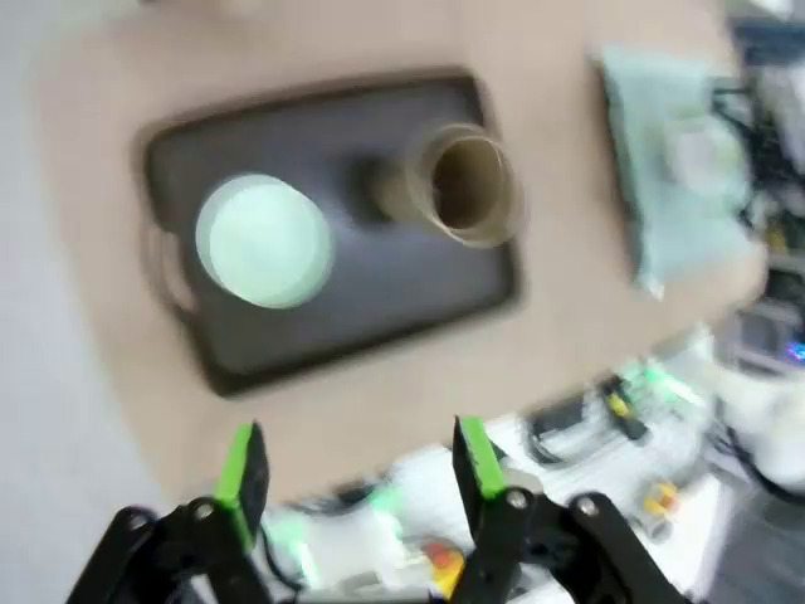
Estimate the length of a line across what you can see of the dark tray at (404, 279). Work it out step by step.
Real size ≈ 28.6 cm
Edges: (300, 95), (375, 344)
Size in the image = sqrt((375 - 300)^2 + (344 - 95)^2) = 260 px
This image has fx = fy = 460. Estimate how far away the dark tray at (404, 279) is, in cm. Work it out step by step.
Depth = focal length * real size / size in the image = 460 * 28.6 / 260 = 50.6 cm
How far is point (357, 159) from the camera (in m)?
0.476
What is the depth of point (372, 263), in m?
0.503
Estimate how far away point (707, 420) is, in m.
0.836
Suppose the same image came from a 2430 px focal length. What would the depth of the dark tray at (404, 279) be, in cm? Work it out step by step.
Depth = focal length * real size / size in the image = 2430 * 28.6 / 260 = 267.3 cm
